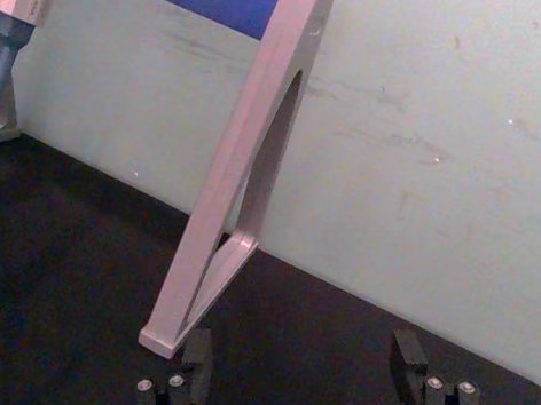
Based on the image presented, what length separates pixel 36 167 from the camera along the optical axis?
0.447 m

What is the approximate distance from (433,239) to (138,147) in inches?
11.95

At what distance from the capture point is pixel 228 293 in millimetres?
380

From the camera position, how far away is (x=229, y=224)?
18.16 inches

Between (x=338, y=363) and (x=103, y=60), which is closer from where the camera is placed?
(x=338, y=363)

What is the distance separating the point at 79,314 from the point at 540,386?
412 mm

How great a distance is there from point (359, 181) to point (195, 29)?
0.662ft

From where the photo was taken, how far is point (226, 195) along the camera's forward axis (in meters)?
0.276

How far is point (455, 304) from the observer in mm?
420

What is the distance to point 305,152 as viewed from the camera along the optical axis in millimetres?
412

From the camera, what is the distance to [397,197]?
0.402 metres

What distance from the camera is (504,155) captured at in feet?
1.195

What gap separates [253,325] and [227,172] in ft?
0.470

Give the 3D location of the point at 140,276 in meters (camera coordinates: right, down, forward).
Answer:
(-0.103, 0.059, 0.361)

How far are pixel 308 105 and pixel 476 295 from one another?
233 mm

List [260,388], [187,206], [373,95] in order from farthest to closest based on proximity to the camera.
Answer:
[187,206]
[373,95]
[260,388]

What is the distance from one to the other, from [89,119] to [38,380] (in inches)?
11.36

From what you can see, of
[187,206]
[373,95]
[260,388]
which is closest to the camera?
[260,388]

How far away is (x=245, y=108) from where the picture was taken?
0.869 feet

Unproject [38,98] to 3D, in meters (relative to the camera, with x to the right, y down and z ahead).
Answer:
(-0.245, -0.110, 0.480)

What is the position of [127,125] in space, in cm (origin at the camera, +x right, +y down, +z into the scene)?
(-14.4, -7.9, 46.0)

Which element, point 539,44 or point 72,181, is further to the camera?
point 72,181

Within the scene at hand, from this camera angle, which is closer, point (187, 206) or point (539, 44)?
point (539, 44)
